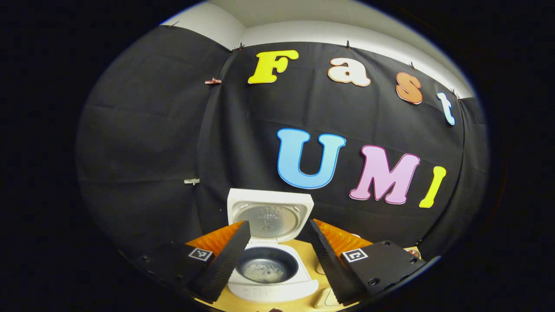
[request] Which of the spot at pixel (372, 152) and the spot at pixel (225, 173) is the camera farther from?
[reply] Given the spot at pixel (372, 152) and the spot at pixel (225, 173), the farther one from the lens is the spot at pixel (225, 173).
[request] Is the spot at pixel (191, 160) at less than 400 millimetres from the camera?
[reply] No.
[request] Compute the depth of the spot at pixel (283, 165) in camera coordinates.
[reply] The estimated depth of the spot at pixel (283, 165) from the camera is 673 millimetres.
